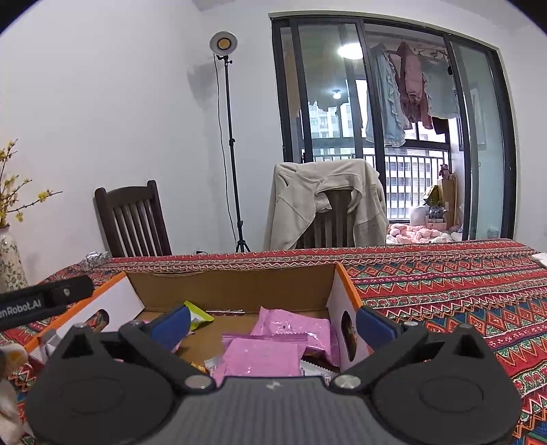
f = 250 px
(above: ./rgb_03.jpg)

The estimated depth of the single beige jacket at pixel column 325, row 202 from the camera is 3.6 ft.
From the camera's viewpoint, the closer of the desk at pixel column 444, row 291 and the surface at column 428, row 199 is the desk at pixel column 444, row 291.
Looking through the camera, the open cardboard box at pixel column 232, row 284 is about 1.1 ft away.
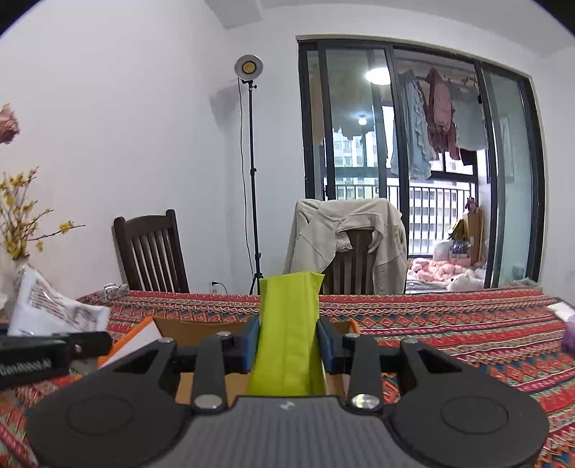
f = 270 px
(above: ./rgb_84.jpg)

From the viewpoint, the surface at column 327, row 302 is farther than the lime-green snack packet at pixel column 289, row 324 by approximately 1.6 ft.
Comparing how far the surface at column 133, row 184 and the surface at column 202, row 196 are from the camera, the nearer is the surface at column 133, row 184.
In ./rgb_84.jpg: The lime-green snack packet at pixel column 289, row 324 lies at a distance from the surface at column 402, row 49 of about 8.3 ft.
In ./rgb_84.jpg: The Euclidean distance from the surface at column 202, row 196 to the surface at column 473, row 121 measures 9.4 ft.
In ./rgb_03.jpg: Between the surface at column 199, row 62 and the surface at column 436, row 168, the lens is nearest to the surface at column 199, row 62.
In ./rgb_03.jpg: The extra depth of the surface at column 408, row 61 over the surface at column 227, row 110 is 1.0 ft.
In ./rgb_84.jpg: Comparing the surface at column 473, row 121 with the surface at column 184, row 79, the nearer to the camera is the surface at column 184, row 79.
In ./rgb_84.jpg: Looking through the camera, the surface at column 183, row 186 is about 4.3 ft away.
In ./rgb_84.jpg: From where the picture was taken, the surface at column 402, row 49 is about 5.2 ft away.
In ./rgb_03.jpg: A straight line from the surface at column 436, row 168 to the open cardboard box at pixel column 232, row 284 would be 13.2 ft long.
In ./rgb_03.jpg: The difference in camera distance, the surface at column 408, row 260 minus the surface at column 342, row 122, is -4.4 ft.
